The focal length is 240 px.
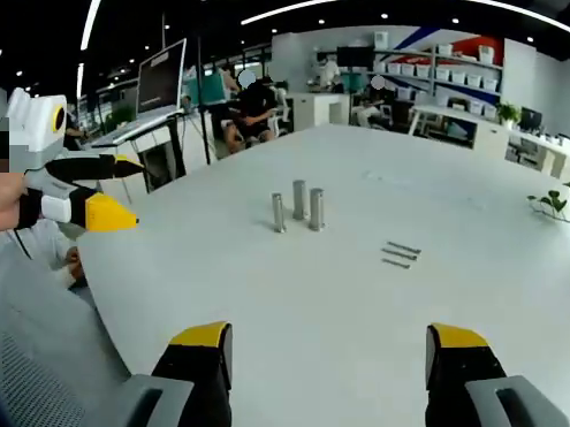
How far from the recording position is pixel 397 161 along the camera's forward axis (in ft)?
2.177

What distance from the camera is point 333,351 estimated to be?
0.662 ft

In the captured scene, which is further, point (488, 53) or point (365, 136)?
point (488, 53)

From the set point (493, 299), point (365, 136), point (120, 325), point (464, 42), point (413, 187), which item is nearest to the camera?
point (493, 299)

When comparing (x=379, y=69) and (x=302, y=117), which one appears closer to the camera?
(x=302, y=117)

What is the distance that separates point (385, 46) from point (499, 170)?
204.17 inches

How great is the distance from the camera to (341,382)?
0.171m

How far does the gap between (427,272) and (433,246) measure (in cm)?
6.1

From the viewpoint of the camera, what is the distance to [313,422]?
0.462ft

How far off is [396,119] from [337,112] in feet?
3.978

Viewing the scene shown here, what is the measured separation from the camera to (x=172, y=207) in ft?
1.779

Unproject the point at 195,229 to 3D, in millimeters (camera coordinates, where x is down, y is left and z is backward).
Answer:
(29, 169, -437)

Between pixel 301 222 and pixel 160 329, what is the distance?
0.917 ft

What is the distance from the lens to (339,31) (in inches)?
175.40

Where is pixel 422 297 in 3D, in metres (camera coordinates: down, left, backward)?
(0.097, -0.155, -0.237)

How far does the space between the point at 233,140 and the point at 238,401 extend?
7.501 feet

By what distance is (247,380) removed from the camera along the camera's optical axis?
184 millimetres

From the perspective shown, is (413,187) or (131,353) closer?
(131,353)

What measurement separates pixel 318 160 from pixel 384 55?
5207 mm

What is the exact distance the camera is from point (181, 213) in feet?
1.658

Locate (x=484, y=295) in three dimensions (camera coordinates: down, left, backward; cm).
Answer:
(10.1, -23.9, -21.2)

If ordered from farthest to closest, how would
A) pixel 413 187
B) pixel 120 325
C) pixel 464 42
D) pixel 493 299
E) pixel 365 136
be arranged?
pixel 464 42 > pixel 365 136 > pixel 413 187 > pixel 120 325 > pixel 493 299

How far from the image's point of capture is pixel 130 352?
207 mm
